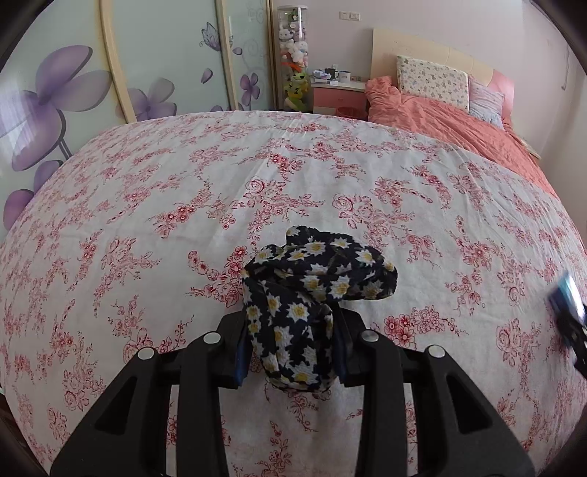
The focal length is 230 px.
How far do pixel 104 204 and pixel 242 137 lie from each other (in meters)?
0.196

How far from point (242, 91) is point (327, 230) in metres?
1.637

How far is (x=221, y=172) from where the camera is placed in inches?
8.53

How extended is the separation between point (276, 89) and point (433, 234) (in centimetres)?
227.7

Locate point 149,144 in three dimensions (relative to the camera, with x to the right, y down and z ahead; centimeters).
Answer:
(-23.2, -15.4, 29.1)

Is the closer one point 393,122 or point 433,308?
point 433,308

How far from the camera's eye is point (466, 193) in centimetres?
19.2

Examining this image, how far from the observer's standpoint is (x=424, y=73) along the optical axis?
1.215 metres

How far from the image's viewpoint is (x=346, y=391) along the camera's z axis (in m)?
0.095

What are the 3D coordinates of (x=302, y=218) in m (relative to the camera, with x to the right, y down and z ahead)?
(0.008, -0.016, 0.172)

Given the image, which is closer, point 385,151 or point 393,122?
point 385,151

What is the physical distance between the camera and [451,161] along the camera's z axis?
0.231 m

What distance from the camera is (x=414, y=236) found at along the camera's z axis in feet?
0.519

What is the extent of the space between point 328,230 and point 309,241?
2.16 inches

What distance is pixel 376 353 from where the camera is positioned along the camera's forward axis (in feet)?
0.218

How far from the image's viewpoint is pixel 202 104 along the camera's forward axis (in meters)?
1.035

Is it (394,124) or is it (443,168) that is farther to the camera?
(394,124)

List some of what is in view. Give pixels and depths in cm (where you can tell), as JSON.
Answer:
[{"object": "pink nightstand", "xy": [338, 95], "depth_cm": 150.9}, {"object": "floral bed sheet", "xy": [147, 220], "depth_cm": 17.8}, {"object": "salmon duvet", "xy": [459, 125], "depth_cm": 104.3}, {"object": "tissue pack", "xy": [567, 297]}]
